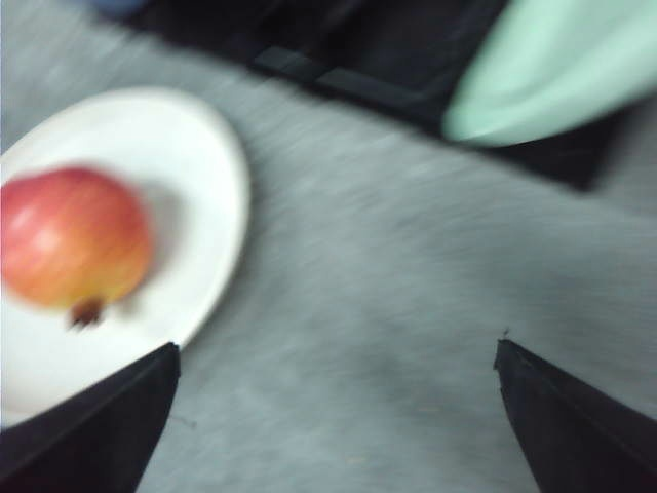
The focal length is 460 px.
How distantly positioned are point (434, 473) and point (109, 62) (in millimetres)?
362

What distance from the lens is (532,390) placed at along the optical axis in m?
0.098

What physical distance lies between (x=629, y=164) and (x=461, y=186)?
0.082 metres

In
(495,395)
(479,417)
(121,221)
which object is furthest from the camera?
(121,221)

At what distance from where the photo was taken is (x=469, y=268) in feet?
0.762

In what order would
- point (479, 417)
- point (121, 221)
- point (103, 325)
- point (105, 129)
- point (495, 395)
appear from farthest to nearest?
1. point (105, 129)
2. point (103, 325)
3. point (121, 221)
4. point (479, 417)
5. point (495, 395)

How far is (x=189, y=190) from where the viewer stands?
293mm

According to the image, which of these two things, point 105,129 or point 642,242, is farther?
point 105,129

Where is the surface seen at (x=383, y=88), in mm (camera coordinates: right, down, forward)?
(26, -89, 264)

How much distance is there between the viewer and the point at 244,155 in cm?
29.5

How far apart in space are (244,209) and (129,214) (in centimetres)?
6.3

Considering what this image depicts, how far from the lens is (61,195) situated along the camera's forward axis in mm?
225

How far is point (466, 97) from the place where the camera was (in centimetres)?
24.2

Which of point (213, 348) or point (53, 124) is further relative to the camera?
point (53, 124)

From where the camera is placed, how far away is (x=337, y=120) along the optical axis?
0.288 metres

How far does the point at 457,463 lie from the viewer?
7.88 inches

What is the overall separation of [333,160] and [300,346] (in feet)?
0.365

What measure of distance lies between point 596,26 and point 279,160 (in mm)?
180

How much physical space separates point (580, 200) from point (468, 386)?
0.355 ft

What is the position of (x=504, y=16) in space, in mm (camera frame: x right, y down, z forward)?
(87, -119, 243)

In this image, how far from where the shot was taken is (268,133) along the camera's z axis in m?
0.297

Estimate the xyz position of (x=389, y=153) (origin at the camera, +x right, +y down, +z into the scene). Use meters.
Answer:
(0.030, -0.053, 0.270)

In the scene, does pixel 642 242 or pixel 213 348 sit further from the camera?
pixel 213 348
